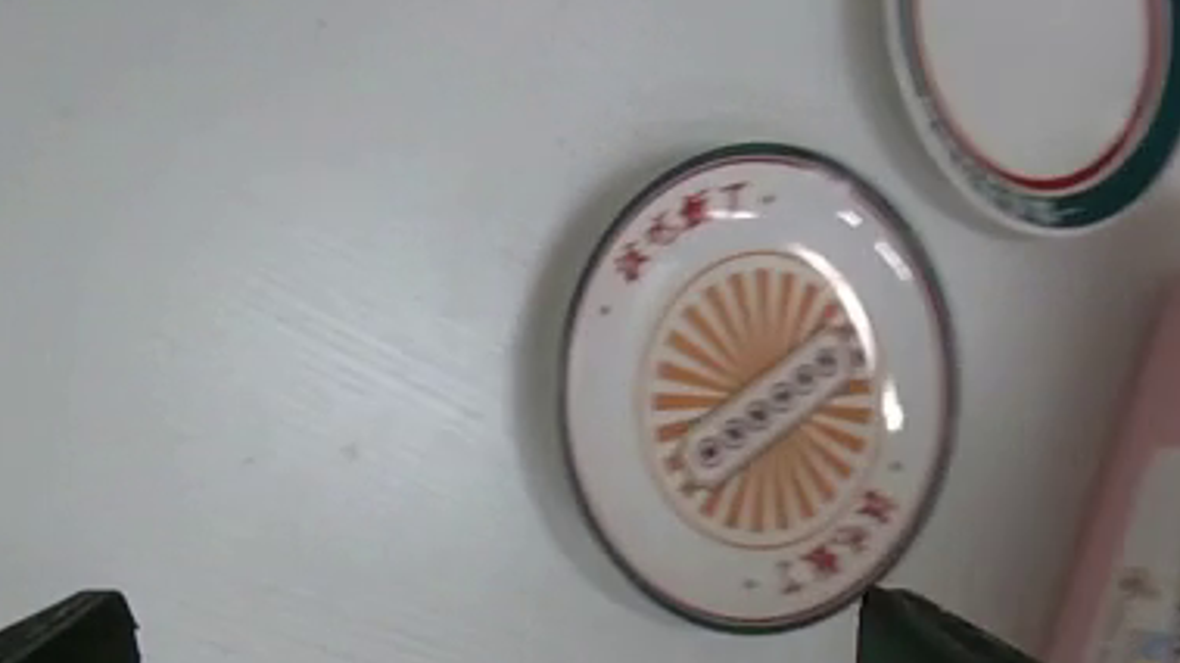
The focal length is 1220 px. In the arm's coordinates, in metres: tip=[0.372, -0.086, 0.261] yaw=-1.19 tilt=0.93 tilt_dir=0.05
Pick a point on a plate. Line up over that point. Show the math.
Plate: at (758, 375)
Spot straight below the gripper: (191, 517)
Gap right in the picture ≈ 0.208 m
Gap up in the picture ≈ 0.048 m
Picture right, in the arm's axes = (cos(yaw), sin(yaw)) = (cos(-1.19), sin(-1.19)) = (0.372, -0.928)
Picture up, in the arm's axes = (-sin(yaw), cos(yaw)) = (0.928, 0.372)
Move = gap right × picture right + gap up × picture up = 0.208 × (0.372, -0.928) + 0.048 × (0.928, 0.372) = (0.122, -0.175) m
New position = tip + move = (0.372, -0.086) + (0.122, -0.175) = (0.494, -0.261) m
Length of the move = √(0.122² + (-0.175)²) = 0.213 m
Lined up already (within 0.02 m)? 0.213 ≥ 0.02, so no
